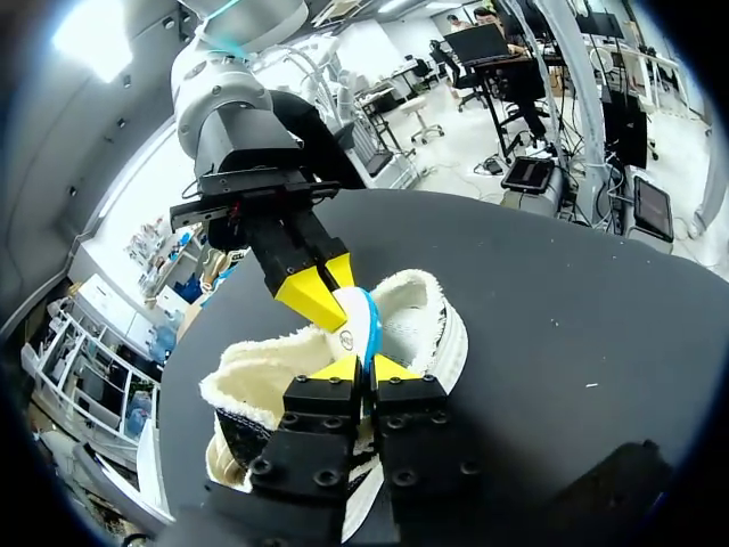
How far off is pixel 196,220 from whoever took this picture? A rough figure will do.
approx. 0.1 m
How far off is pixel 502,169 from whoever took this picture? A rough figure will do.
approx. 1.4 m
How far off is pixel 549,402 from whoever took this picture? A rough figure will do.
approx. 0.1 m
How far off is pixel 387,187 from whoever took this picture? A rough figure will do.
approx. 1.7 m
How far off is pixel 545,116 from whoever took this picture? A rough figure will do.
approx. 1.4 m
How far off is pixel 449,143 from whoever took this picture? A rough figure will do.
approx. 2.1 m
